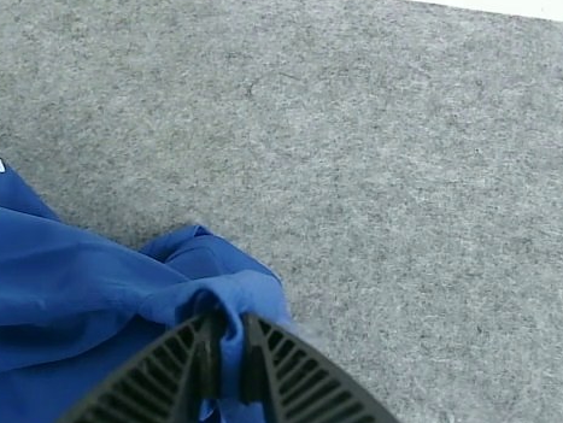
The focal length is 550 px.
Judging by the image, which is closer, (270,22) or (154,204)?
(154,204)

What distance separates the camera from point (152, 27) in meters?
0.339

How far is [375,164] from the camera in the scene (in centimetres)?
30.0

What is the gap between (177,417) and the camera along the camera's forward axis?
9.7cm

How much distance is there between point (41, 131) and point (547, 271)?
0.277 m

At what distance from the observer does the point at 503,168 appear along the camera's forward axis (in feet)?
0.987

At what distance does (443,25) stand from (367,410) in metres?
0.308

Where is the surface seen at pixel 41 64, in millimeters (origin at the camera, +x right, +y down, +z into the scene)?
(-141, -86, 324)

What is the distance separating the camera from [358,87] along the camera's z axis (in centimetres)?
32.3

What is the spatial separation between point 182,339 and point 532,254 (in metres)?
0.216

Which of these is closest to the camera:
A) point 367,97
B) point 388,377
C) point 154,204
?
point 388,377

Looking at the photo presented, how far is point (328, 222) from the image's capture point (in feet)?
0.929

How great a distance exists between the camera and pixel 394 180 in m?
0.296

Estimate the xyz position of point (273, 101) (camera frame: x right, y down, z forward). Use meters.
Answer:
(-0.005, -0.064, 0.317)

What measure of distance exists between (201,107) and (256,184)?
59mm

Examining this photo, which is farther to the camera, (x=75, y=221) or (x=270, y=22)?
(x=270, y=22)

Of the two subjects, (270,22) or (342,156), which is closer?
(342,156)

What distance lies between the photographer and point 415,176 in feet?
0.975

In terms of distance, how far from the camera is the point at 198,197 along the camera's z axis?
0.288m

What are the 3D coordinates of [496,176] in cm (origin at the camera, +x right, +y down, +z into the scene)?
(11.7, -1.9, 29.8)

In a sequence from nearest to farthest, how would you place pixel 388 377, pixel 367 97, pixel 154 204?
pixel 388 377 → pixel 154 204 → pixel 367 97

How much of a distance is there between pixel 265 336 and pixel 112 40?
0.269 m

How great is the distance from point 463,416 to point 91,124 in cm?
24.2
